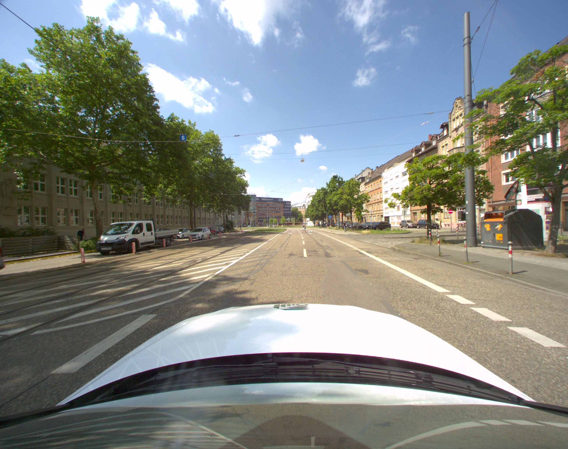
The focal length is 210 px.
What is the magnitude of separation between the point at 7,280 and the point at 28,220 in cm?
2538

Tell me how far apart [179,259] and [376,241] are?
1494cm

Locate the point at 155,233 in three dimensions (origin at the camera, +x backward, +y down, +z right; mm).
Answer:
(-16423, 768, -10235)

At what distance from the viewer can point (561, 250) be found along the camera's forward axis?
9.03 metres

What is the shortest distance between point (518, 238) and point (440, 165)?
5546mm

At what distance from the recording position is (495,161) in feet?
88.0

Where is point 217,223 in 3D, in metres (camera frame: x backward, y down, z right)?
(-72.79, 0.22, -24.00)

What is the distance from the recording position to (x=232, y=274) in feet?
22.0

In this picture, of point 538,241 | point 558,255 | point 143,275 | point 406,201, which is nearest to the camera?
point 143,275

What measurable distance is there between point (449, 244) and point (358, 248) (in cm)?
514

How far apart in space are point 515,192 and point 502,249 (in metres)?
4.56

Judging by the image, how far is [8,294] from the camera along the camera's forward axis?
5.38 meters

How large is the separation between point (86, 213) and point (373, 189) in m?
68.2

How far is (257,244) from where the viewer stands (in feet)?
56.8

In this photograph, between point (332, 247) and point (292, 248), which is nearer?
point (292, 248)

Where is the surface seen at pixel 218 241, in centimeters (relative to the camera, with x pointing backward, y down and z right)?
(-2245, 189, -732)

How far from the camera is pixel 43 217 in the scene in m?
22.6

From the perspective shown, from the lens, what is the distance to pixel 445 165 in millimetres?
12555

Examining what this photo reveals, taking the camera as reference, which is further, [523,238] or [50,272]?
[523,238]

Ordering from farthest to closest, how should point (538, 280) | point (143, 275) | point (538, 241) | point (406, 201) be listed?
1. point (406, 201)
2. point (538, 241)
3. point (143, 275)
4. point (538, 280)

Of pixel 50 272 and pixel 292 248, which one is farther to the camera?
pixel 292 248

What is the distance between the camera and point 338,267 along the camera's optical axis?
25.0 feet

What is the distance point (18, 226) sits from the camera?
66.5ft
